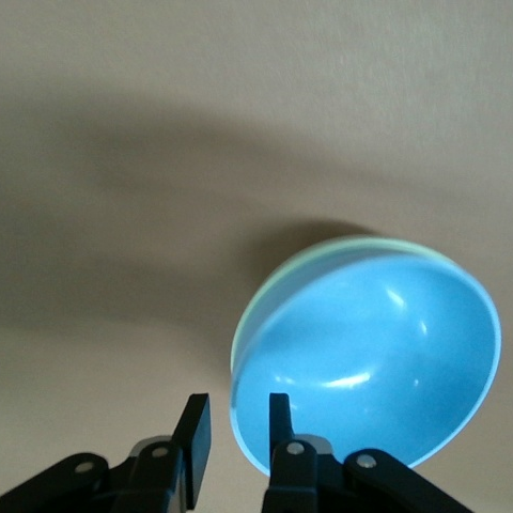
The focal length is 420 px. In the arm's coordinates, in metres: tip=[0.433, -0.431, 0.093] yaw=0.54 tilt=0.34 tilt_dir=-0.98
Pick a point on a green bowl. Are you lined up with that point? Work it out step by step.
Green bowl: pixel (261, 304)
Where the gripper would land: (240, 378)
Error right in the image ≈ 0.010 m
Error up in the image ≈ 0.017 m
Image right, in the arm's axes = (cos(yaw), sin(yaw)) = (cos(0.54), sin(0.54)) = (0.858, 0.514)
Image up, in the arm's axes = (-sin(yaw), cos(yaw)) = (-0.514, 0.858)
Move = error right × image right + error up × image up = 0.010 × (0.858, 0.514) + 0.017 × (-0.514, 0.858) = (0.000, 0.020) m
Goal = tip + move = (0.433, -0.431) + (0.000, 0.020) = (0.433, -0.411) m
Distance to move = √(0.000² + 0.020²) = 0.02000 m
Lined up (within 0.02 m)? 0.02000 ≥ 0.02, so no
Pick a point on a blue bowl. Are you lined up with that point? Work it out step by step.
Blue bowl: pixel (369, 359)
Where the gripper would land: (240, 378)
Error right in the image ≈ 0.075 m
Error up in the image ≈ -0.036 m (measured parallel to the ground, though from here the point appears above the landing spot)
Image right, in the arm's axes = (cos(yaw), sin(yaw)) = (cos(0.54), sin(0.54)) = (0.858, 0.514)
Image up, in the arm's axes = (-sin(yaw), cos(yaw)) = (-0.514, 0.858)
Move = error right × image right + error up × image up = 0.075 × (0.858, 0.514) + (-0.036) × (-0.514, 0.858) = (0.083, 0.008) m
Goal = tip + move = (0.433, -0.431) + (0.083, 0.008) = (0.516, -0.423) m
Distance to move = √(0.083² + 0.008²) = 0.083 m
Lined up (within 0.02 m)? 0.083 ≥ 0.02, so no
